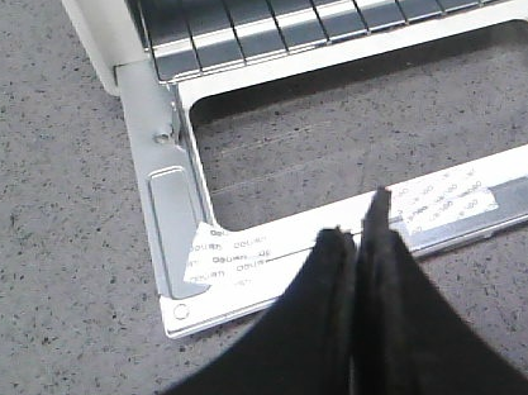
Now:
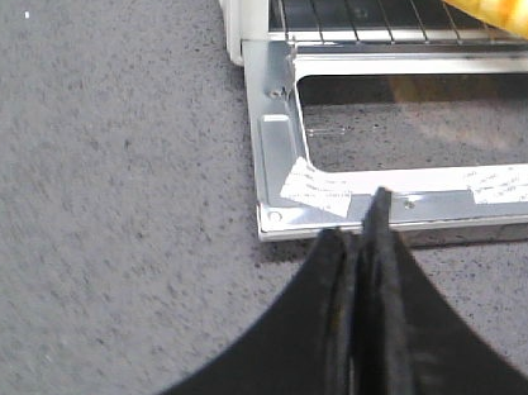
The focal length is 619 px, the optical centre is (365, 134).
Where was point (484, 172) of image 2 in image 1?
[417, 187]
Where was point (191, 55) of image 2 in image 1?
[71, 78]
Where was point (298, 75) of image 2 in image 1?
[187, 103]
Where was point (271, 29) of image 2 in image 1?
[149, 44]
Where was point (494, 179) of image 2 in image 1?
[428, 194]
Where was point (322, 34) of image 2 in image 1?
[211, 37]
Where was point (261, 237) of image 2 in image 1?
[169, 336]
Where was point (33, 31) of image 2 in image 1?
out of view
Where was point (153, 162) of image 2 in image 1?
[47, 238]
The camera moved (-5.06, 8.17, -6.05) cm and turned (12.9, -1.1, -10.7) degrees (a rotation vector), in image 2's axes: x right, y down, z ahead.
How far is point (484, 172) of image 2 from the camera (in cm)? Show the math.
Same point in image 1: (417, 187)
Lens distortion: small
Without the rotation = (417, 187) rotated by (-12.9, 1.1, 10.7) degrees = (407, 343)
Shift in y = 343 - 172 = 171 px
Pixels from centre = 343 - 134 = 209 px
Depth = (focal length · move down - pixels from centre · move ahead) / shift = (619 · 8.17 - 209 · (-6.05)) / 171 = (5057.23 - (-1264.45)) / 171 = 6321.68 / 171 = 37.0 cm
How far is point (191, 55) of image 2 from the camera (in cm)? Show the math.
Same point in image 1: (71, 78)
Lens distortion: small
Without the rotation = (71, 78) rotated by (-12.9, 1.1, 10.7) degrees = (89, 165)
Shift in y = 165 - 55 = 110 px
Pixels from centre = 165 - 134 = 31 px
Depth = (focal length · move down - pixels from centre · move ahead) / shift = (619 · 8.17 - 31 · (-6.05)) / 110 = (5057.23 - (-187.55)) / 110 = 5244.78 / 110 = 47.7 cm
